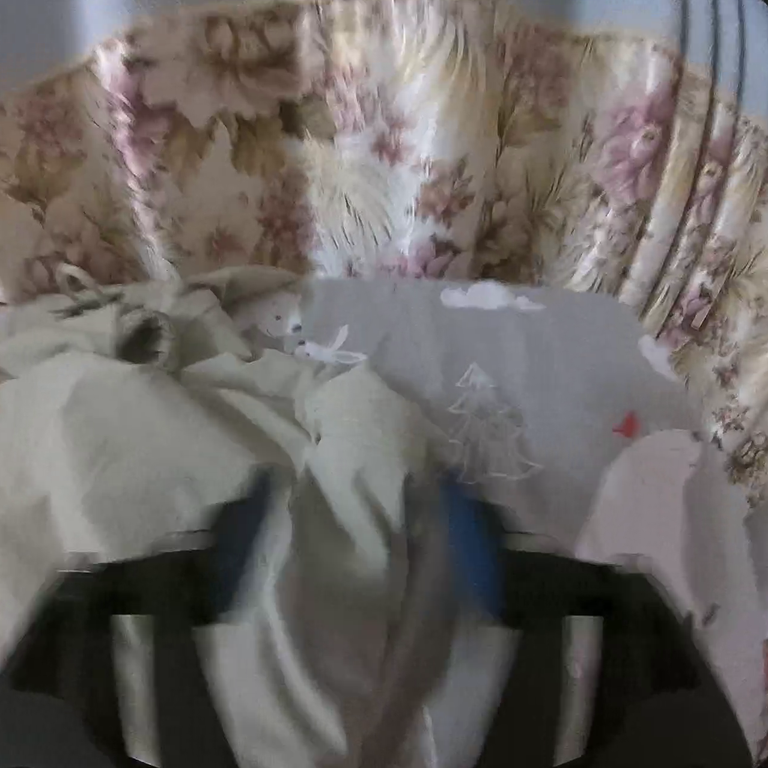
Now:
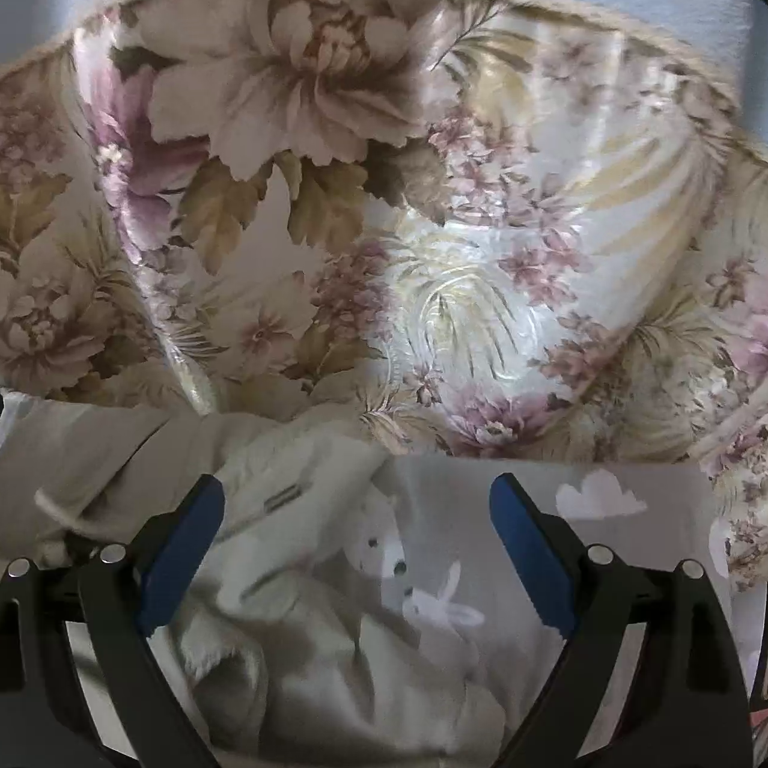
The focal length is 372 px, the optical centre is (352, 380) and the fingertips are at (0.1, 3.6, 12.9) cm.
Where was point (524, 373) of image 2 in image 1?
[407, 224]
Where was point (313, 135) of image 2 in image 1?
[240, 99]
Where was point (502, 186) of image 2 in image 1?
[358, 101]
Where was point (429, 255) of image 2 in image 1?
[331, 166]
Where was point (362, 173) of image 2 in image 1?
[279, 123]
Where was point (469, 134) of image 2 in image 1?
[335, 79]
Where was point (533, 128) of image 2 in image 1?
[366, 59]
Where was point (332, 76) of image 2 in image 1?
[249, 64]
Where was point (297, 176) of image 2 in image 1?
[234, 126]
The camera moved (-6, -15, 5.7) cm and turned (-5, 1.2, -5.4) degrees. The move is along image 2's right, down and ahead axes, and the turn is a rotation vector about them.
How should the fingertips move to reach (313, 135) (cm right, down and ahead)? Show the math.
Same point in image 1: (240, 99)
Lens distortion: too large to triangulate
Depth ~ 17.8 cm
Right of the camera ~ -2.2 cm
Down from the camera ~ -14.0 cm
From the fingertips = (right, down, depth) - fingertips = (-2.2, -14.0, 17.8) - (0.1, 3.6, 12.9) = (-2.3, -17.6, 4.9) cm
Between the fingers? no
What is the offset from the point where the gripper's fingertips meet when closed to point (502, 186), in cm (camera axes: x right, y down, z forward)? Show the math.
Same point in image 1: (358, 101)
Lens distortion: too large to triangulate
Depth ~ 17.2 cm
Right of the camera ~ 8.2 cm
Down from the camera ~ -10.6 cm
From the fingertips = (right, down, depth) - fingertips = (8.2, -10.6, 17.2) - (0.1, 3.6, 12.9) = (8.1, -14.2, 4.3) cm
Between the fingers? no
